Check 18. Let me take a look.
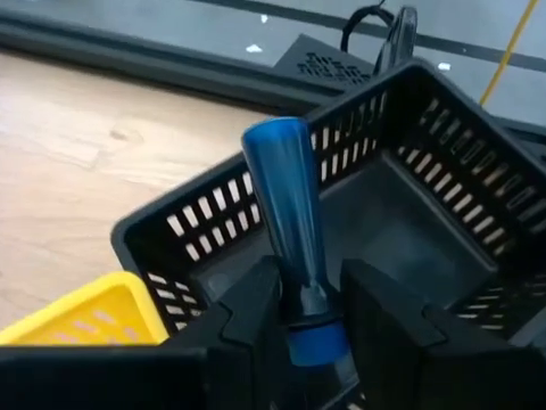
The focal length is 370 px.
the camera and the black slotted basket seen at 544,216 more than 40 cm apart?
No.
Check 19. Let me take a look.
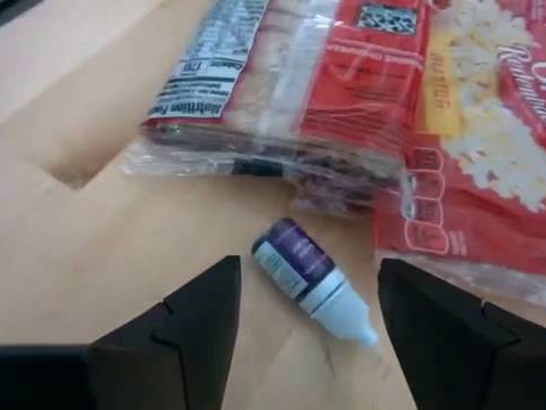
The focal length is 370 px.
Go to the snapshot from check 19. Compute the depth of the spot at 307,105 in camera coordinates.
Around 13.0 cm.
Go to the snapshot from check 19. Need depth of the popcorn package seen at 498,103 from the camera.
Around 14.4 cm.
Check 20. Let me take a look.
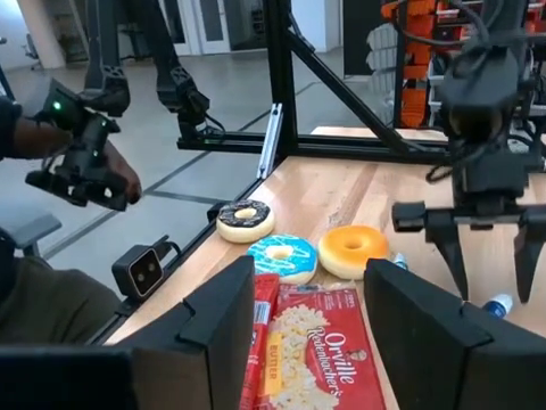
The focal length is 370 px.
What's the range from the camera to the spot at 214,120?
Around 84.9 cm.
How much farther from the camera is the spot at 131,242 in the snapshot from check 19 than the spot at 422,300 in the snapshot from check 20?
5.7 cm.
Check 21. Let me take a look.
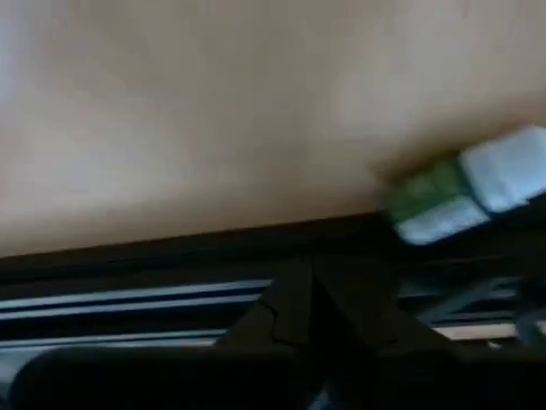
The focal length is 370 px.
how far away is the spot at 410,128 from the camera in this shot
Around 10.0 cm.
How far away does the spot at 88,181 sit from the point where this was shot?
Around 11.9 cm.
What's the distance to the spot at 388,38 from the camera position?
Around 7.7 cm.
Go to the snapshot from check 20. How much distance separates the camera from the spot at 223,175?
Around 263.5 cm.
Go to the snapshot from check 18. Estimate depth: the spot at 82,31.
Around 22.2 cm.
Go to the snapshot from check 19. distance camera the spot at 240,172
Around 13.2 cm.
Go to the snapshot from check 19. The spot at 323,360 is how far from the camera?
Around 12.1 cm.
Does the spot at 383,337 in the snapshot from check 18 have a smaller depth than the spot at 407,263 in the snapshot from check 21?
Yes.
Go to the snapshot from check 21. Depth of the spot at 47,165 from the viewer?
Around 11.3 cm.
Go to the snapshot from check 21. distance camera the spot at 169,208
Around 13.2 cm.
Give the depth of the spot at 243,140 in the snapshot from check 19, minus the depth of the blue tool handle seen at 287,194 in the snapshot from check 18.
3.5 cm.
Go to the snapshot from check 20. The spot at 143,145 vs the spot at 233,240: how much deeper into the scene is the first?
Around 291.6 cm.
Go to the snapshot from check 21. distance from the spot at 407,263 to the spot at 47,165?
Around 11.8 cm.
